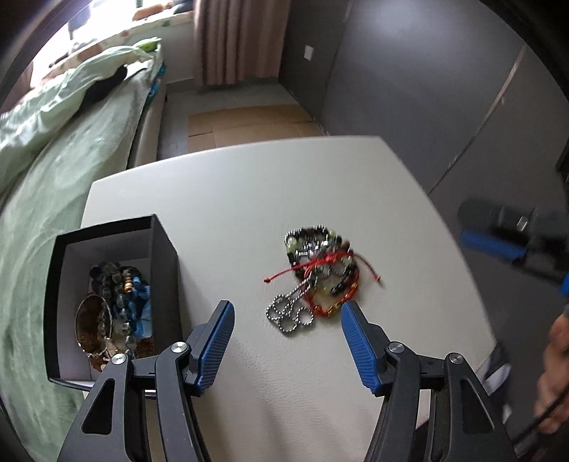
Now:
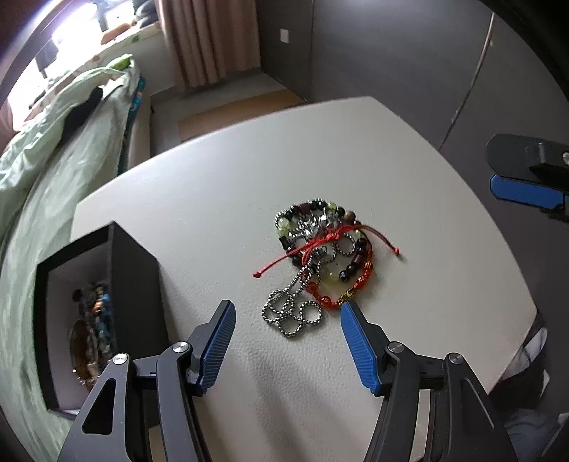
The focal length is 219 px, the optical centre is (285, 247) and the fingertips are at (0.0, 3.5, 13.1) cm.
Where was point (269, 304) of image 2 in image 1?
[273, 305]
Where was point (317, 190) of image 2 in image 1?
[321, 216]
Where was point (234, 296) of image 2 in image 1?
[244, 295]
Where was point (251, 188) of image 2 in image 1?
[266, 206]
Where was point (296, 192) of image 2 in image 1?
[304, 216]
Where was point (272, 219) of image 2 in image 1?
[283, 237]
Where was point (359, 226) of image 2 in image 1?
[351, 253]
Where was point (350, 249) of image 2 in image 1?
[341, 271]
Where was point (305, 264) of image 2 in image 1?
[306, 278]
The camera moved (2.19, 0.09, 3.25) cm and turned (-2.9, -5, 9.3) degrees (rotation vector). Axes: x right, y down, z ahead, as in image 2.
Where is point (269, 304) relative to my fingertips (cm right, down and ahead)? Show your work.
Same point in image 1: (273, 305)
Lens distortion: small
Without the rotation = (273, 305) rotated by (2.9, 5, -9.3) degrees = (301, 293)
Disparity in x = 301 − 269 = 32 px
Pixels from centre = 301 − 285 = 16 px
Depth = (focal length × move right − pixels from centre × move ahead) ÷ disparity = (219 × 2.19 − 16 × 3.25) ÷ 32 = (479.61 − 52) ÷ 32 = 427.61 ÷ 32 = 13.4 cm
Right of the camera = (x − centre x) × depth ÷ focal length = (269 − 285) × 13.4 ÷ 219 = -1.0 cm
Down from the camera = (y − centre y) × depth ÷ focal length = (304 − 247) × 13.4 ÷ 219 = 3.5 cm
From the fingertips = (right, down, depth) − fingertips = (-1.0, 3.5, 13.4) − (0.0, 3.5, 13.1) = (-1.0, 0.0, 0.3) cm
Between the fingers? yes
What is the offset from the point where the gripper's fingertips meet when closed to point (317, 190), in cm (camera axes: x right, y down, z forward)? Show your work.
Same point in image 1: (321, 216)
Lens distortion: small
Without the rotation = (321, 216) rotated by (2.9, 5, -9.3) degrees = (335, 197)
Disparity in x = 335 − 317 = 18 px
Pixels from centre = 335 − 285 = 50 px
Depth = (focal length × move right − pixels from centre × move ahead) ÷ disparity = (219 × 2.19 − 50 × 3.25) ÷ 18 = (479.61 − 162.5) ÷ 18 = 317.11 ÷ 18 = 17.6 cm
Right of the camera = (x − centre x) × depth ÷ focal length = (317 − 285) × 17.6 ÷ 219 = 2.6 cm
Down from the camera = (y − centre y) × depth ÷ focal length = (190 − 247) × 17.6 ÷ 219 = -4.6 cm
From the fingertips = (right, down, depth) − fingertips = (2.6, -4.6, 17.6) − (0.0, 3.5, 13.1) = (2.6, -8.1, 4.5) cm
Between the fingers? no
